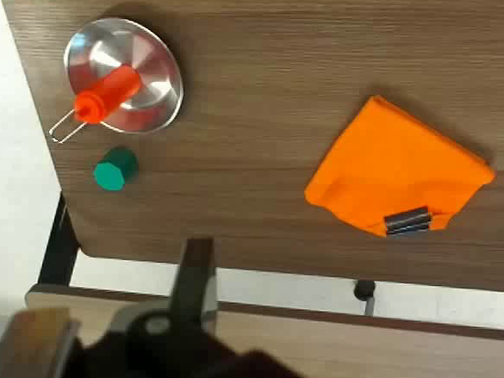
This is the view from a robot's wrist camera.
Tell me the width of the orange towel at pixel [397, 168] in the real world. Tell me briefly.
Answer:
The orange towel at pixel [397, 168] is approximately 14.8 cm in width.
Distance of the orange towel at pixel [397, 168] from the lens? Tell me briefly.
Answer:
Measured from the camera, the orange towel at pixel [397, 168] is 67.4 cm away.
